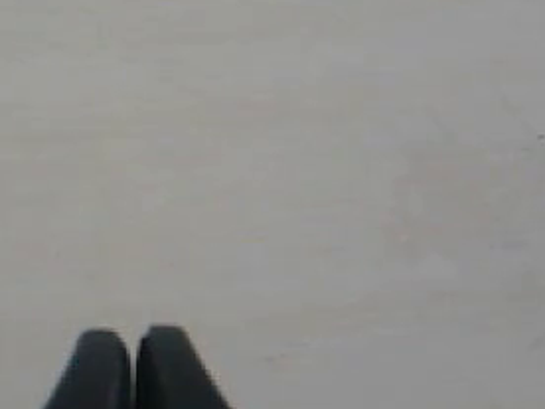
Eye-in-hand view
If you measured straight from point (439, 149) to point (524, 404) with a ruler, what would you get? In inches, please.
The direct distance between point (439, 149) and point (524, 404) works out to 5.5 in.

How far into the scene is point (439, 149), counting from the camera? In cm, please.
The range from the camera to point (439, 149) is 44.1 cm.

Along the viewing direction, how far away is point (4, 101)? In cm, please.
Seen from the camera, point (4, 101) lies at a depth of 48.5 cm.

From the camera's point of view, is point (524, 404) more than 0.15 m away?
Yes

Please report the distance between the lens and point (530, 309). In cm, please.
The z-distance from the camera to point (530, 309) is 36.6 cm.

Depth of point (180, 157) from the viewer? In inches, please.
From the viewpoint of this photo, point (180, 157) is 17.4 in away.

